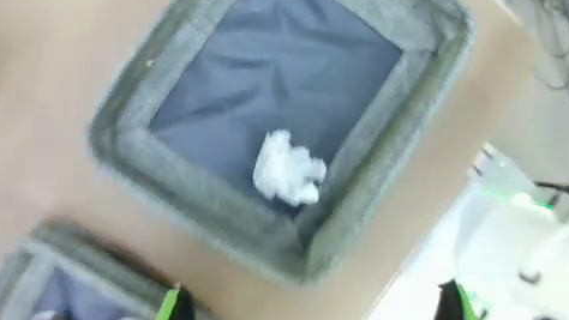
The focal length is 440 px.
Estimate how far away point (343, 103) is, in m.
0.40
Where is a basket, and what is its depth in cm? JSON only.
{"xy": [429, 7], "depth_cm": 37.3}
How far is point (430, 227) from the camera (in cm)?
43.6
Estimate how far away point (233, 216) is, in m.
0.39
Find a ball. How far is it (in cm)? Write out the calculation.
Position in the image: (287, 168)
Edge pixels: (256, 158), (324, 178)
Size in pixels = sqrt((324 - 256)^2 + (178 - 158)^2) = 71 px
Actual size: about 6.5 cm
Depth = focal length * actual size / size in pixels = 440 * 6.5 / 71 = 40.3 cm
